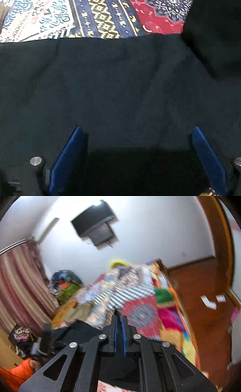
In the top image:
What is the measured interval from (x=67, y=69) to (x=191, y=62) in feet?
0.454

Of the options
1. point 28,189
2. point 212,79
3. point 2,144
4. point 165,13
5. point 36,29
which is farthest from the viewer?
point 165,13

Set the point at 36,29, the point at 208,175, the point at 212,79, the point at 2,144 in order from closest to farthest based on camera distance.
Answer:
the point at 208,175, the point at 2,144, the point at 212,79, the point at 36,29

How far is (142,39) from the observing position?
192mm

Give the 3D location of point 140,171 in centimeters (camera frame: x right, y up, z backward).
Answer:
(1.4, -5.8, -12.4)

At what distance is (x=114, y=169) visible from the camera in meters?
0.124

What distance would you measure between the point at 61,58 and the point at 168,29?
6.57 inches

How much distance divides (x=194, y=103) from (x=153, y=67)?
0.187 ft

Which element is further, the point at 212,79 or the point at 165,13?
the point at 165,13

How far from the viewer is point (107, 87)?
0.158 meters

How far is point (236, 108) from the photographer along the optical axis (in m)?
0.154

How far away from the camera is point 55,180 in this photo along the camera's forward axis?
70mm

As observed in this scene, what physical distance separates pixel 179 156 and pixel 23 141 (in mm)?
136

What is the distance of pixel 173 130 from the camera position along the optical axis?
14.2 cm

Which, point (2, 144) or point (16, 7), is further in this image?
point (16, 7)

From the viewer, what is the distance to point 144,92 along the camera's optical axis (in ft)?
0.521

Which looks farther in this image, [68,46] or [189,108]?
[68,46]

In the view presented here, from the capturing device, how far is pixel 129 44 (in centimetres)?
18.6

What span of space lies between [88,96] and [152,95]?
60 millimetres

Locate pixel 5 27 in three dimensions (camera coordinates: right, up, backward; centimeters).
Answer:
(-19.9, 11.1, -21.8)

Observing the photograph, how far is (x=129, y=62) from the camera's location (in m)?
0.173

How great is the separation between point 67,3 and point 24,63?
0.437ft

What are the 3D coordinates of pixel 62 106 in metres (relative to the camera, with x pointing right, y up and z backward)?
(-0.052, -0.008, -0.147)
